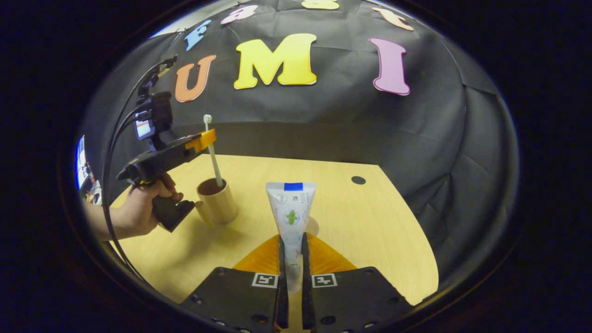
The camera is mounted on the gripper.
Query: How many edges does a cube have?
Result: A cube has 12 edges.
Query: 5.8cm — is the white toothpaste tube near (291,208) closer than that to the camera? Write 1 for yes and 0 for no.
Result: 0
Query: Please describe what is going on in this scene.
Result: A gripper in the foreground holds a white tube above a light wooden table, while a person's hand on the left holds another gripper near a cup with a toothbrush in it. Behind the table hangs a dark backdrop decorated with colorful letters.
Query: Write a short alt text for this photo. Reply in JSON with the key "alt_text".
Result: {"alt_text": "Fisheye view of a gripper holding a white tube over a light wooden table, with a second hand-held gripper by a cup and colorful letters on a dark backdrop."}
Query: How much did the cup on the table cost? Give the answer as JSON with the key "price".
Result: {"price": "can't tell from the photo"}
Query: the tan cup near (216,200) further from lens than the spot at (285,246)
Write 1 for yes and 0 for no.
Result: 1
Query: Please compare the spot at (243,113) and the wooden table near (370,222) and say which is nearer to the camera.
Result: The wooden table near (370,222) is closest.
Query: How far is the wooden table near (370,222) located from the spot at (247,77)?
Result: 71.4cm or so.
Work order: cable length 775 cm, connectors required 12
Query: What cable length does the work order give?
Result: The work order gives a cable length of 775 cm.
